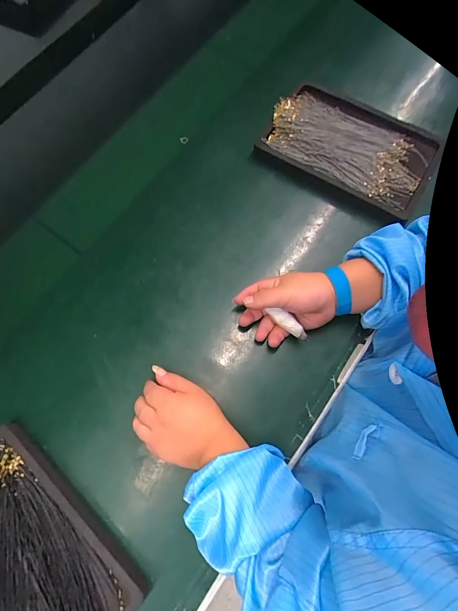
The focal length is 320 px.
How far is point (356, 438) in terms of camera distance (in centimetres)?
25.8

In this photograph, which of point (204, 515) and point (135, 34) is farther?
point (135, 34)

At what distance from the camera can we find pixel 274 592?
0.23 meters

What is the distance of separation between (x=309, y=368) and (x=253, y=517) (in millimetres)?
181

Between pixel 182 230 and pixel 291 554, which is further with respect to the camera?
pixel 182 230

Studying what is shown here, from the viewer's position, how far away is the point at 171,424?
0.34 metres

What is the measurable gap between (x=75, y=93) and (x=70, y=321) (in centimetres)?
42.8

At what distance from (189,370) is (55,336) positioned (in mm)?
181

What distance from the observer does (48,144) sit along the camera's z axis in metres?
0.62

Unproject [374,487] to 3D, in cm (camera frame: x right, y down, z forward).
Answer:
(9.7, 12.2, 21.3)

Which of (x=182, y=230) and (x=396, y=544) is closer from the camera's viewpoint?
(x=396, y=544)

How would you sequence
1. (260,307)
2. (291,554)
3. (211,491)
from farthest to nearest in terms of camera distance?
(260,307) > (211,491) > (291,554)

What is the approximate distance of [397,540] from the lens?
0.18 m

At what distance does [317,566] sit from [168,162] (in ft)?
1.69

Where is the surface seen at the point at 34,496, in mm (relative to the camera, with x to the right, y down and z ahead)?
(-214, 211, 351)

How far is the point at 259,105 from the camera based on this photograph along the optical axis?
508 millimetres

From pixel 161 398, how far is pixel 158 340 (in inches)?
3.40

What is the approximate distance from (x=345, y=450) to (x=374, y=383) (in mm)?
99

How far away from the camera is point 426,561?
16.5 cm

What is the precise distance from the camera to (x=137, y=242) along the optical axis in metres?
0.44

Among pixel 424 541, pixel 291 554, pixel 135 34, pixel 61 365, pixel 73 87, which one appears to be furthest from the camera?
pixel 135 34

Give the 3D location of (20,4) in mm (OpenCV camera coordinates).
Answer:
(-401, -579, 612)

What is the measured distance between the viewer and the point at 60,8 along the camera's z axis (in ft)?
2.19
